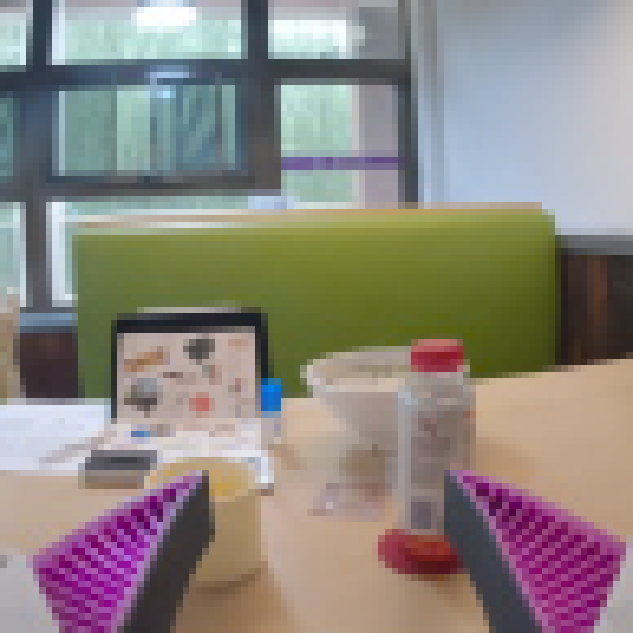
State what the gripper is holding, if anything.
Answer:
Nothing; its jaws are open.
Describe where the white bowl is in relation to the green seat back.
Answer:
The white bowl is on the table in front of the green seat back.
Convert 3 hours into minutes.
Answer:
Three hours is 180 minutes.
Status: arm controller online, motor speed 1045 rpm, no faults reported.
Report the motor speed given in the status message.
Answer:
The motor speed is 1045 rpm.
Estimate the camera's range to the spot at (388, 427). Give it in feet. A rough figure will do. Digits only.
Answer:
2
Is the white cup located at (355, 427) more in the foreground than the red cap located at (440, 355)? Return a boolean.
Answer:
False
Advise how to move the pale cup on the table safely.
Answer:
Keep it upright and grip gently.
